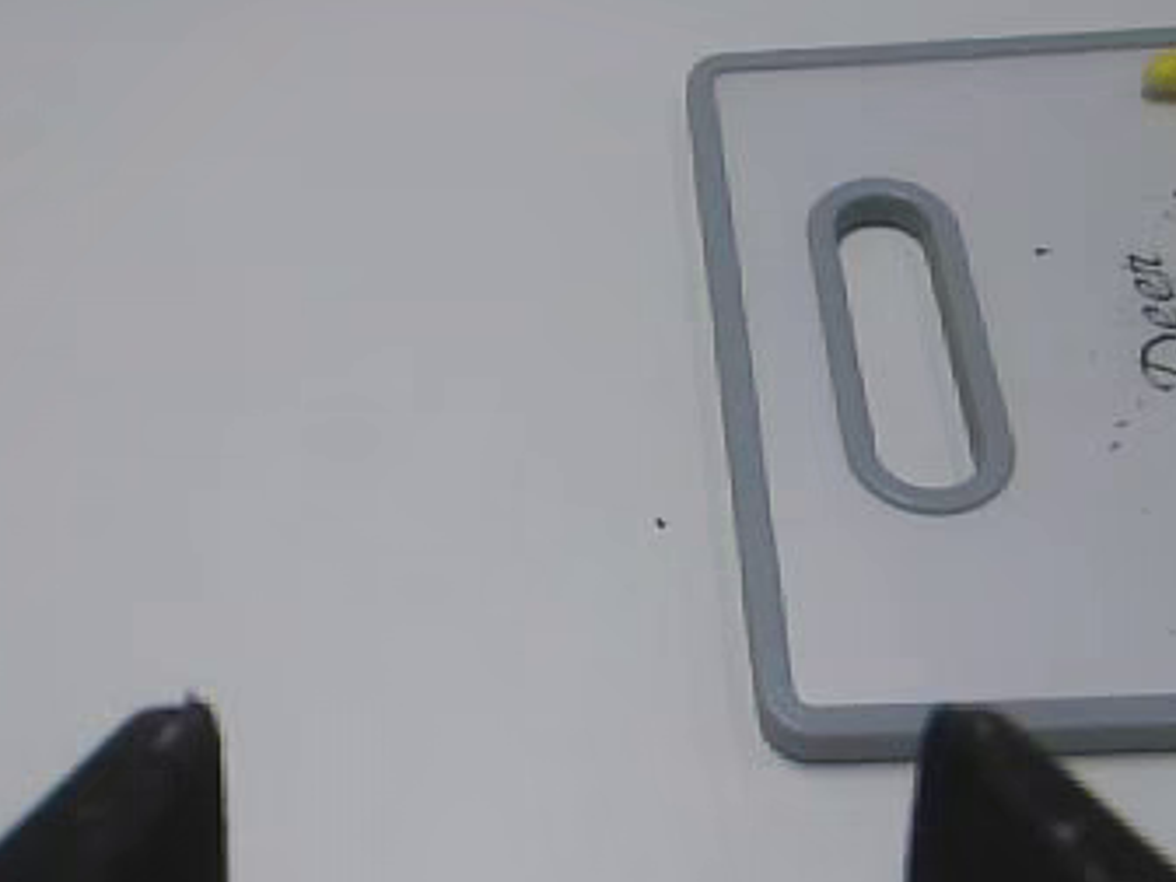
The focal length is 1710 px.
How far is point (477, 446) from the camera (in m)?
0.424
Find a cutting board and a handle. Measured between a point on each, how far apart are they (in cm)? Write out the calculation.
Cutting board: pixel (1174, 502), depth ~ 39.7 cm
Handle: pixel (869, 204), depth ~ 46.4 cm
Offset across the image ~ 9.4 cm
Depth offset = 46.4 - 39.7 = 6.7 cm
Distance = sqrt(offset across the image**2 + depth offset**2) = sqrt(9.4**2 + 6.7**2) = 11.5 cm
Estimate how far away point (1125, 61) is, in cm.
49.5
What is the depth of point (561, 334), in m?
0.447
